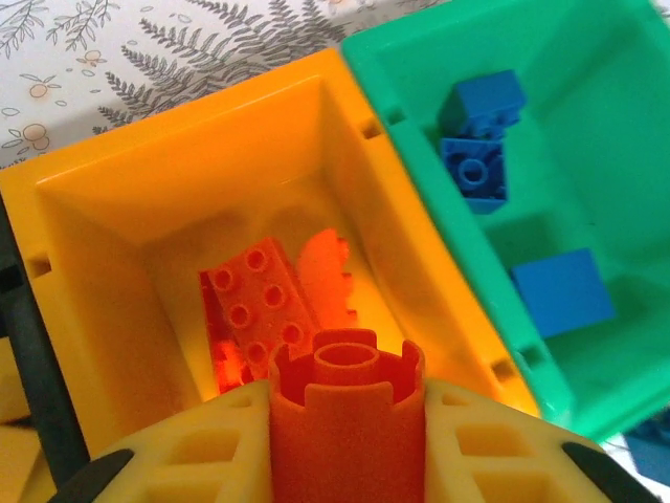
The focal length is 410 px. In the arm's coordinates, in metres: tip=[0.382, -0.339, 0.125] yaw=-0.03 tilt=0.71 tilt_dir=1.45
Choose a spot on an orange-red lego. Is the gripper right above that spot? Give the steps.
Orange-red lego: at (348, 409)
Where the gripper would land: (346, 401)
Offset right in the image ≈ -0.002 m
Offset up in the image ≈ 0.002 m
Image right, in the arm's axes = (cos(yaw), sin(yaw)) = (cos(-0.03), sin(-0.03)) = (1.000, -0.030)
Image up, in the arm's axes = (-sin(yaw), cos(yaw)) = (0.030, 1.000)
Move = offset right · image right + offset up · image up = -0.002 · (1.000, -0.030) + 0.002 · (0.030, 1.000) = (-0.002, 0.002) m
Target = tip + move = (0.382, -0.339) + (-0.002, 0.002) = (0.380, -0.337) m
Length of the move = √((-0.002)² + 0.002²) = 0.003 m
Lined up (within 0.02 m)? 0.003 < 0.02, so yes
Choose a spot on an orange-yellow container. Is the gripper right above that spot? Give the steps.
Orange-yellow container: at (209, 168)
Where the gripper would land: (346, 401)
Offset right in the image ≈ -0.047 m
Offset up in the image ≈ 0.083 m
Image right, in the arm's axes = (cos(yaw), sin(yaw)) = (cos(-0.03), sin(-0.03)) = (1.000, -0.030)
Image up, in the arm's axes = (-sin(yaw), cos(yaw)) = (0.030, 1.000)
Move = offset right · image right + offset up · image up = -0.047 · (1.000, -0.030) + 0.083 · (0.030, 1.000) = (-0.045, 0.084) m
Target = tip + move = (0.382, -0.339) + (-0.045, 0.084) = (0.337, -0.255) m
Length of the move = √((-0.045)² + 0.084²) = 0.095 m
Lined up (within 0.02 m)? 0.095 ≥ 0.02, so no
